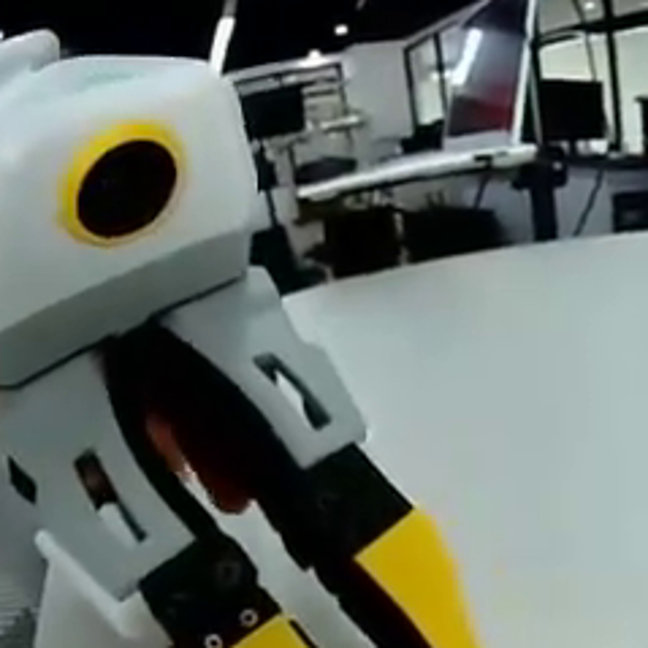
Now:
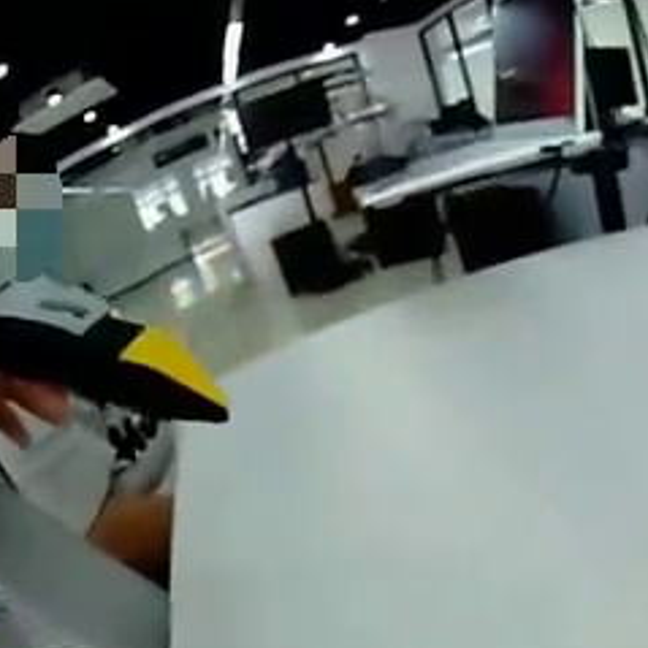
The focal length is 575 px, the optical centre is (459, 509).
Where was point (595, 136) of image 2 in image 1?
[529, 149]
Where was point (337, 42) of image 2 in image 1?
[323, 49]
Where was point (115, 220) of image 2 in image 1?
hidden
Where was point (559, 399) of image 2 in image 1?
[440, 369]
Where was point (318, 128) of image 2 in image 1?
[290, 133]
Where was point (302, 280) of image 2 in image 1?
hidden
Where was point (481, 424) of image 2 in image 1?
[362, 385]
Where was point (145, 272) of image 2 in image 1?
hidden
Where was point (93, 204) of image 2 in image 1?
hidden
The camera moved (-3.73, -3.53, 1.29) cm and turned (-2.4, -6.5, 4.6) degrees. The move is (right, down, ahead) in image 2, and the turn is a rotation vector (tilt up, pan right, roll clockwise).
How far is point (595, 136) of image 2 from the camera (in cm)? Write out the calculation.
Match in image 1: (529, 149)
Lens distortion: too large to triangulate
Depth ≈ 49.2 cm
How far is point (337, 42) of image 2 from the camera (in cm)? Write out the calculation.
Match in image 1: (323, 49)
Lens distortion: too large to triangulate
Depth ≈ 385.0 cm
